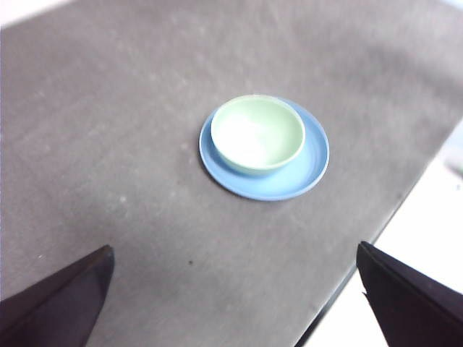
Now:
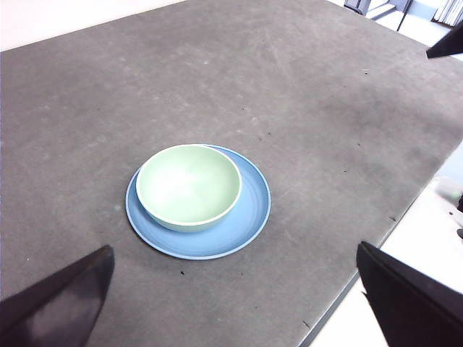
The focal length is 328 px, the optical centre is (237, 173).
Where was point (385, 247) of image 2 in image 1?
[390, 226]
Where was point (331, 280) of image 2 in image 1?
[336, 262]
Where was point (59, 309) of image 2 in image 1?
on the gripper
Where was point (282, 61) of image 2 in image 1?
[283, 23]
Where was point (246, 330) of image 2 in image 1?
[255, 315]
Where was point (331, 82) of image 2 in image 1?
[336, 46]
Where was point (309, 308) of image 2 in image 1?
[315, 291]
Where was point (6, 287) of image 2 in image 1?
[23, 286]
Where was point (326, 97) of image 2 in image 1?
[331, 64]
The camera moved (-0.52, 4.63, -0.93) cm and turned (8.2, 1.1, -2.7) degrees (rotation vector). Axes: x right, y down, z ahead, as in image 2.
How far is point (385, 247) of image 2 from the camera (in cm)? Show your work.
In image 1: (390, 226)
Lens distortion: small
Without the rotation = (390, 226) rotated by (-8.2, -1.1, 2.7) degrees = (384, 282)
Disparity in y = 282 - 247 = 35 px
Pixels from centre = 282 - 173 = 109 px
Depth = (focal length · move down - pixels from centre · move ahead) / disparity = (328 · 4.63 - 109 · (-0.93)) / 35 = (1518.64 - (-101.37)) / 35 = 1620.01 / 35 = 46.3 cm
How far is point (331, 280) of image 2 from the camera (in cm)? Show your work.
In image 1: (336, 262)
Lens distortion: small
Without the rotation = (336, 262) rotated by (-8.2, -1.1, 2.7) degrees = (329, 319)
Disparity in y = 319 - 280 = 39 px
Pixels from centre = 319 - 173 = 146 px
Depth = (focal length · move down - pixels from centre · move ahead) / disparity = (328 · 4.63 - 146 · (-0.93)) / 39 = (1518.64 - (-135.78)) / 39 = 1654.42 / 39 = 42.4 cm
